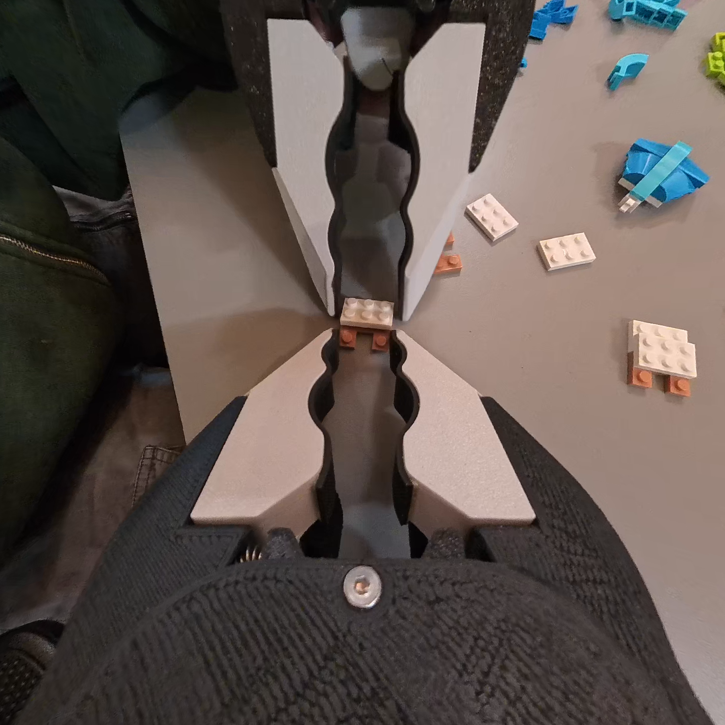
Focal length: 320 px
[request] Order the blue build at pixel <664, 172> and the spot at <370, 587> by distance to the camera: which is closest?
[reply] the spot at <370, 587>
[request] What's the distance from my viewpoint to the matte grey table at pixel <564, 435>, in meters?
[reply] 0.141 meters
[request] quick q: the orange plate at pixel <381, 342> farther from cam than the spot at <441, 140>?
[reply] yes
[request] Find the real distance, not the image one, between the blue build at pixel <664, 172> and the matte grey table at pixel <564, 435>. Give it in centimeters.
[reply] 14.4 centimeters
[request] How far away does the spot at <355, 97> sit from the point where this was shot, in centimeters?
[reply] 14.8 centimeters
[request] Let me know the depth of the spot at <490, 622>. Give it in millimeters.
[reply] 46 millimeters
